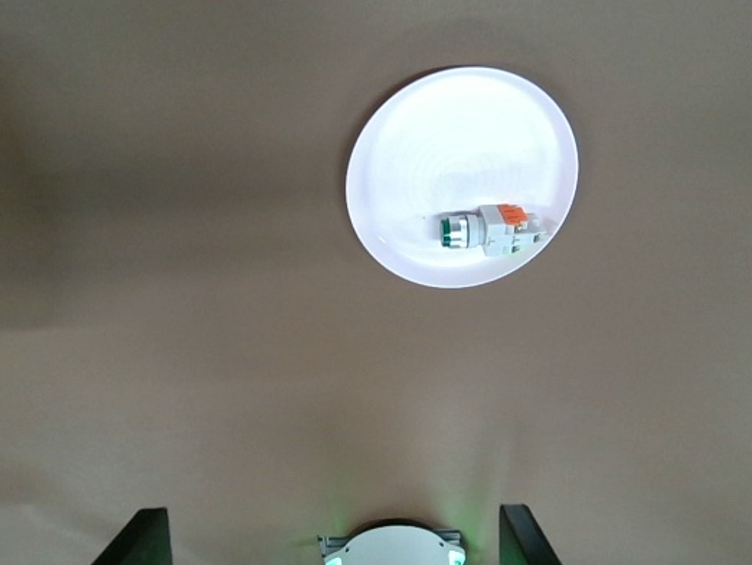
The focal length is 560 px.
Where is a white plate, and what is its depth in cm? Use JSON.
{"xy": [470, 137], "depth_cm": 43.6}
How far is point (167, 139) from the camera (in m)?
0.43
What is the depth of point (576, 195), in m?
0.47
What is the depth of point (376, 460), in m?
0.65
